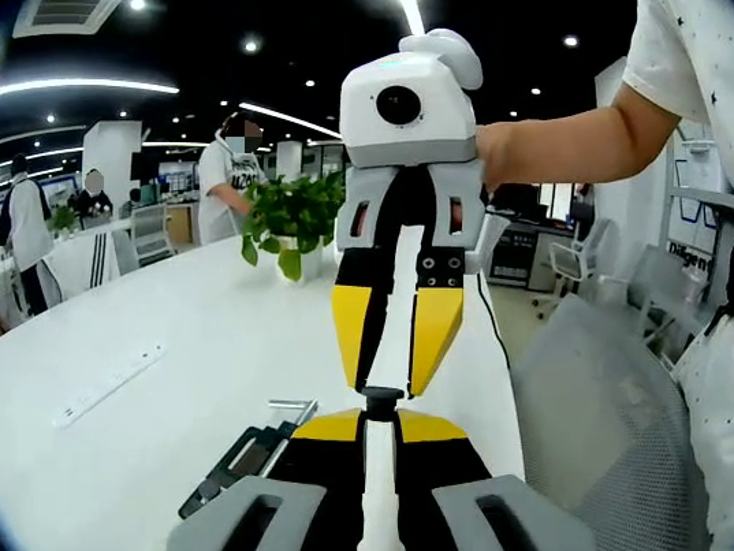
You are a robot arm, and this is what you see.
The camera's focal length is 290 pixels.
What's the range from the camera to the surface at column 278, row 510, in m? ~0.047m
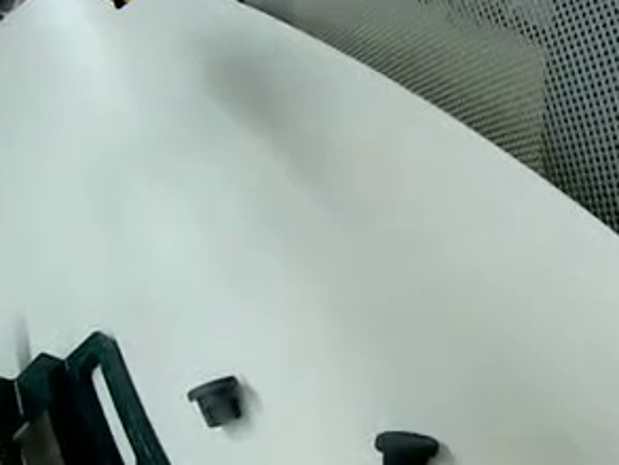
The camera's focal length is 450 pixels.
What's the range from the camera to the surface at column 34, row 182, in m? ~0.312m
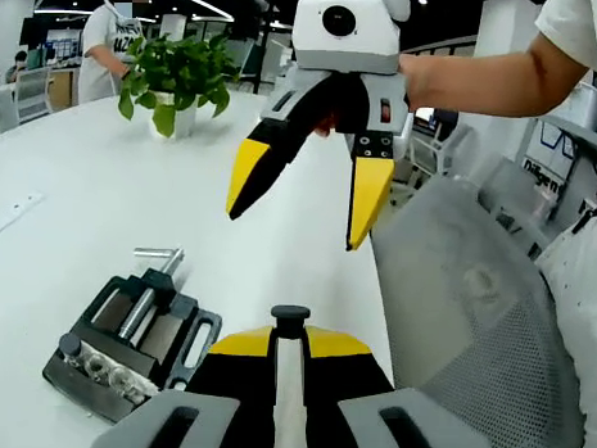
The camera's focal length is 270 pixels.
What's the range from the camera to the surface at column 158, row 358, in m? ~0.180m
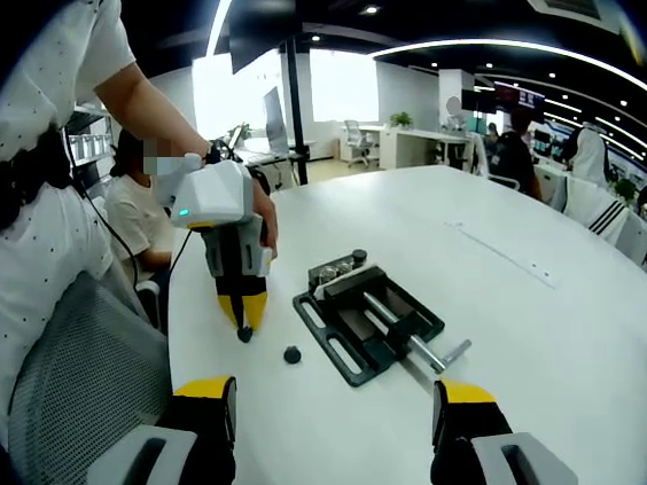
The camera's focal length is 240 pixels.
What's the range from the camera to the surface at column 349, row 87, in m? ~3.752m
